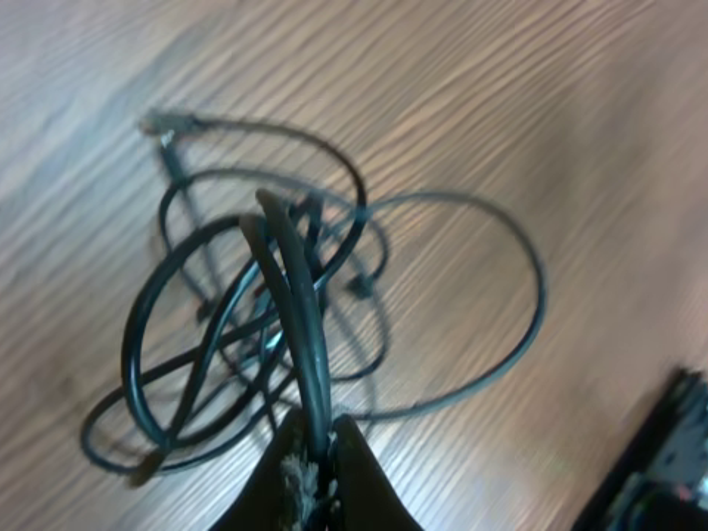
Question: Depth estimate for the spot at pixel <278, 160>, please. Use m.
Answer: 0.297

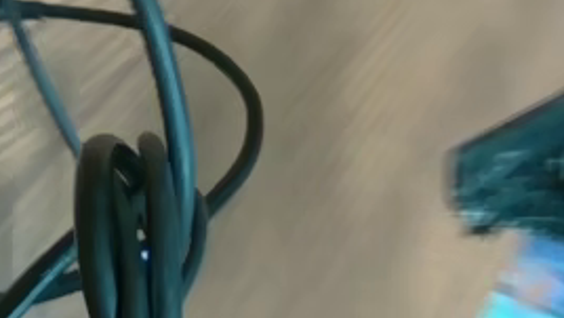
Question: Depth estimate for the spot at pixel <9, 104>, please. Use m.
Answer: 0.287

